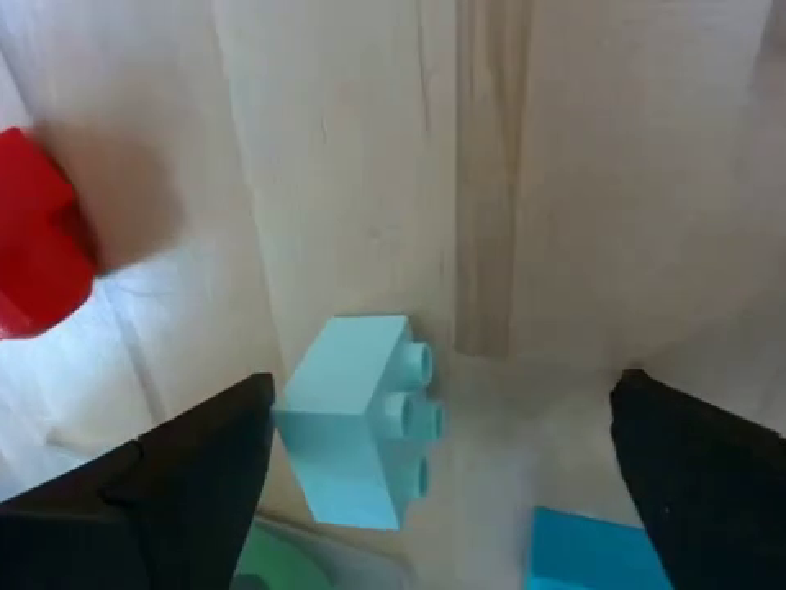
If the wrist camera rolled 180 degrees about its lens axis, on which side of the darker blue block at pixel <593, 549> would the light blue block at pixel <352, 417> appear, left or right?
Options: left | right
right
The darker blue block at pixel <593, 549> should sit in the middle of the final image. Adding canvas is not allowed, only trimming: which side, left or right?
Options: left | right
left
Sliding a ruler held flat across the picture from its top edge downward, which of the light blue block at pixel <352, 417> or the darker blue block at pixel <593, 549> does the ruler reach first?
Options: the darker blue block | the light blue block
the light blue block
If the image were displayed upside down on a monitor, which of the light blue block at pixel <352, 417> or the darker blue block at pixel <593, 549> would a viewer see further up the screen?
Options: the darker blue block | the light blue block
the darker blue block
